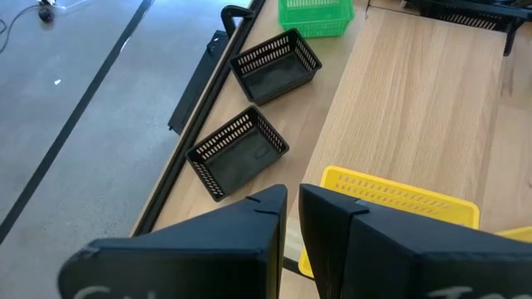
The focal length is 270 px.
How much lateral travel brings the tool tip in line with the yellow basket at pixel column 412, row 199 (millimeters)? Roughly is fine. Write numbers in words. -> right one hundred thirty-nine millimetres
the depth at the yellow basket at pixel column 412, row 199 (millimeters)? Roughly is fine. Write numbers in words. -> two hundred seventy-seven millimetres
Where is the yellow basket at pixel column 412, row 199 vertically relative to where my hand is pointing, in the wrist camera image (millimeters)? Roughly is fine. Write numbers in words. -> down eighty-five millimetres
